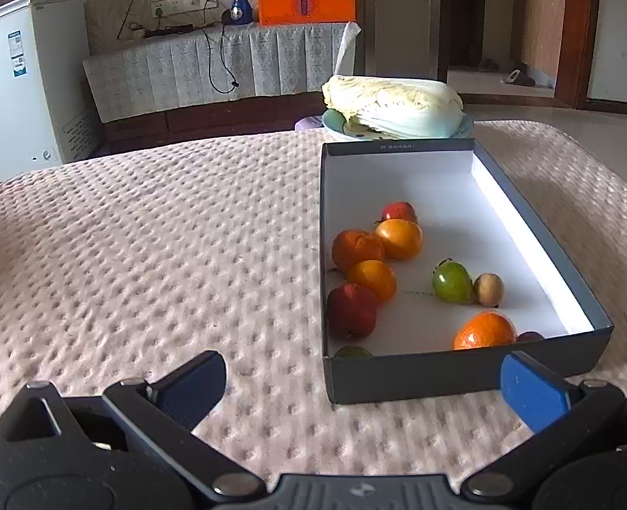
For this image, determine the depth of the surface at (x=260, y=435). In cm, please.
22.9 centimeters
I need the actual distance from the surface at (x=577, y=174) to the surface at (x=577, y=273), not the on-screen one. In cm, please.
28.3 centimeters
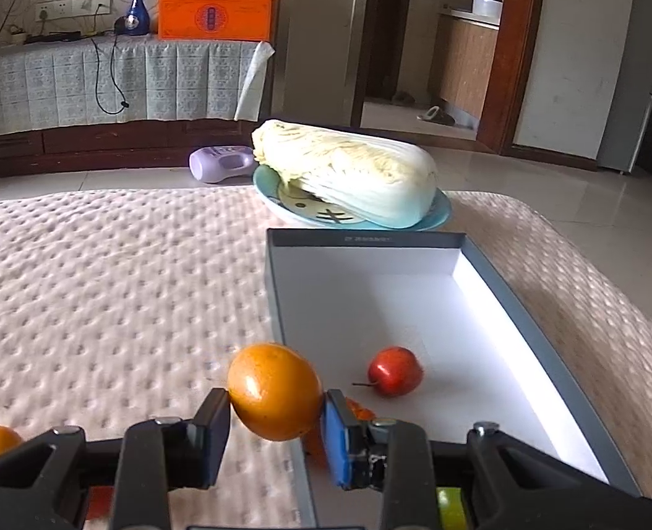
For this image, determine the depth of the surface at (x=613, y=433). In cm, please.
27.0 centimeters
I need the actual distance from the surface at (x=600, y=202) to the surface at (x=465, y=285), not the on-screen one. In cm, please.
251.2 centimeters
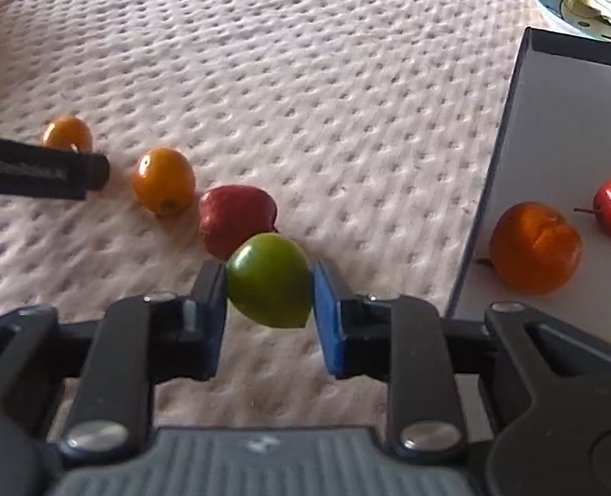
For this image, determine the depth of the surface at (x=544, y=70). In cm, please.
33.2 centimeters
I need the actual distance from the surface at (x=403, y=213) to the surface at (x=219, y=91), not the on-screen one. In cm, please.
16.2 centimeters
